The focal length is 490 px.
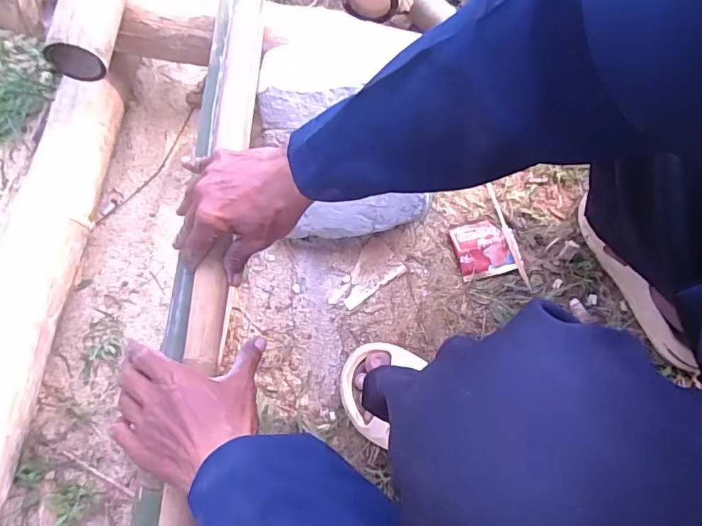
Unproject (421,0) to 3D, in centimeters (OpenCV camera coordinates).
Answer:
(10.3, -38.5, 71.2)

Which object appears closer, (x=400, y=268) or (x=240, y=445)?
(x=240, y=445)

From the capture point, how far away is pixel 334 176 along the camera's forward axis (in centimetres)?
36.4

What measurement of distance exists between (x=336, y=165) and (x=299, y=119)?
0.760 feet

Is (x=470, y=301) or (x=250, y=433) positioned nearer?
(x=250, y=433)

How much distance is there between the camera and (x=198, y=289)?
1.438ft

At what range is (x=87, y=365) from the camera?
1.997 ft

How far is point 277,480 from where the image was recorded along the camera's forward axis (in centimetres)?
31.6

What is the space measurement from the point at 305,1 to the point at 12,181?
525 mm

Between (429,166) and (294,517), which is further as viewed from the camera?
(429,166)

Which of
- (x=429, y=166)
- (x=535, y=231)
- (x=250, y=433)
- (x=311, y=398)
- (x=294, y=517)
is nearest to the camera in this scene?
(x=294, y=517)

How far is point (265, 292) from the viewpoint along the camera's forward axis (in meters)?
0.642

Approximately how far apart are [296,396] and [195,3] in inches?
20.11

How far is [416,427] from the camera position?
0.638 feet

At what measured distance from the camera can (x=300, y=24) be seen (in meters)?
0.611

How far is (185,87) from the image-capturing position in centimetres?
74.9

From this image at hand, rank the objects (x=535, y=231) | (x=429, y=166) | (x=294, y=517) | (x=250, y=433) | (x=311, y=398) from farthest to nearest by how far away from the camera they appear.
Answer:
(x=535, y=231) > (x=311, y=398) > (x=250, y=433) > (x=429, y=166) > (x=294, y=517)

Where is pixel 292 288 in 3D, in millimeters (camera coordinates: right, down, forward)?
(-78, 35, 646)

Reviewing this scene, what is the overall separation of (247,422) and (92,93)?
50.7 cm

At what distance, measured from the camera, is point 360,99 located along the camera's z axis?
33.4cm

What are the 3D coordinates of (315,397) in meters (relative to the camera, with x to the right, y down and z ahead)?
(-0.045, 0.169, 0.611)

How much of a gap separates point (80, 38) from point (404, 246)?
0.445 m

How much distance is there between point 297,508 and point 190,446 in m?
0.106
